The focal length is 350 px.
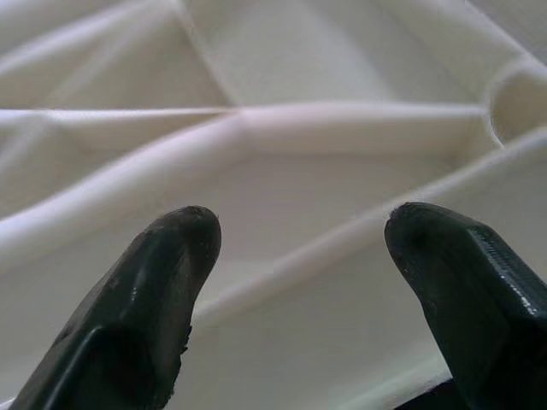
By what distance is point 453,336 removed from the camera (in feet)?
0.23

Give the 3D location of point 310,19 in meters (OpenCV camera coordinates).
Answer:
(0.018, -0.095, 0.177)

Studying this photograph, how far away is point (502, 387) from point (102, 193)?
0.13 m

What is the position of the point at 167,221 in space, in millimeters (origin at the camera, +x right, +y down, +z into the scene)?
(-26, 4, 84)

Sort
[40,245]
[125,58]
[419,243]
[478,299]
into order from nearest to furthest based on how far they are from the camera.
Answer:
[478,299]
[419,243]
[40,245]
[125,58]

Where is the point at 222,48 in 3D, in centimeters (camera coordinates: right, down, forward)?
(-2.7, -7.9, 17.5)

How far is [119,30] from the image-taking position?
0.596 feet

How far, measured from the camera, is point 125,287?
60 mm

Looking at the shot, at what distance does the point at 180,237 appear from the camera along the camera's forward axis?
0.08m

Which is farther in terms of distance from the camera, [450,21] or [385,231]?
[450,21]

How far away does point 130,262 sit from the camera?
0.07m

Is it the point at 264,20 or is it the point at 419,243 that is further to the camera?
the point at 264,20

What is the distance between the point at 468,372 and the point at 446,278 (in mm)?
18

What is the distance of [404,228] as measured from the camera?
3.61 inches

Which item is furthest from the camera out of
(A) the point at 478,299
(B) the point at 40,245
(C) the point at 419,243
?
(B) the point at 40,245

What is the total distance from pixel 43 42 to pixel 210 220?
15.9 centimetres

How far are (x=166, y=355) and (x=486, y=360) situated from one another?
0.191 feet

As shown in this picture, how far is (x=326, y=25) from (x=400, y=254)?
0.13 m

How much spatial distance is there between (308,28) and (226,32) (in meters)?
0.04

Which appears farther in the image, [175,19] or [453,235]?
[175,19]

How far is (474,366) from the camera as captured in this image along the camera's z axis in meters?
0.07

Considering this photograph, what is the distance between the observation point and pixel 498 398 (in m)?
0.06

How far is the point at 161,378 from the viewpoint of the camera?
0.06 metres
